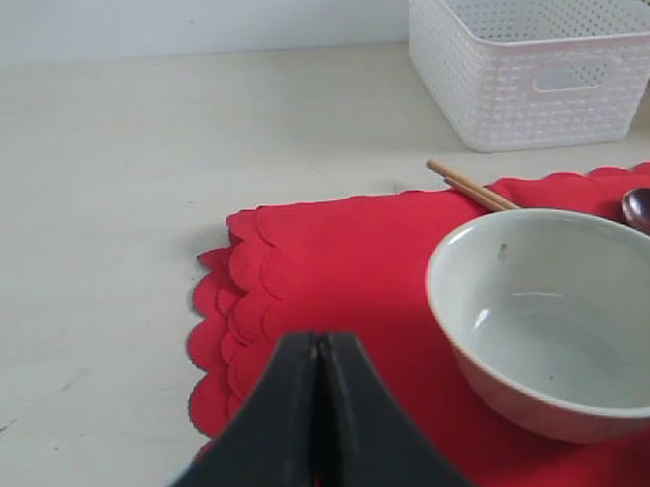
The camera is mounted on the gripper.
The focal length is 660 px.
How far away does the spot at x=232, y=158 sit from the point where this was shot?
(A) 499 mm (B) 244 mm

A

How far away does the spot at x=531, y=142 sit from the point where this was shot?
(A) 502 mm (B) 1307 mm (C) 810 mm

A

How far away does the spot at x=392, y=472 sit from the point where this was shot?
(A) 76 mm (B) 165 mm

A

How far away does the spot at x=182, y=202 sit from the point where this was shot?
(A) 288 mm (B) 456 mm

B

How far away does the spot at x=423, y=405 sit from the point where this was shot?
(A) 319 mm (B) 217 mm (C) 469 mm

A

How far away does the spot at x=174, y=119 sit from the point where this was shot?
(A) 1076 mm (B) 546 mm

B

